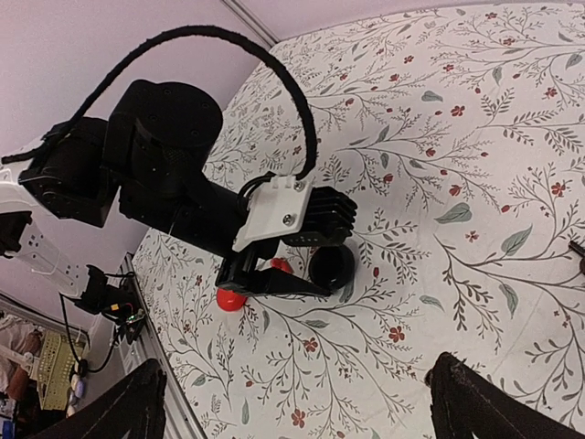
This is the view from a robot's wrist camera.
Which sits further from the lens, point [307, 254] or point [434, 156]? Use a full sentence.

Between point [434, 156] and point [307, 254], the greater distance from the camera belongs to point [307, 254].

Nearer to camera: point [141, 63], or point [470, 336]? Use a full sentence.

Looking at point [141, 63] and point [470, 336], what sits nearer the lens is point [470, 336].

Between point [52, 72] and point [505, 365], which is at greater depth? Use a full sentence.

Depth comparison of point [52, 72] and point [505, 365]: the farther is point [52, 72].

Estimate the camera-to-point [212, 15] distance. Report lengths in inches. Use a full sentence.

From the viewpoint of this photo, point [212, 15] is 28.1 inches away.

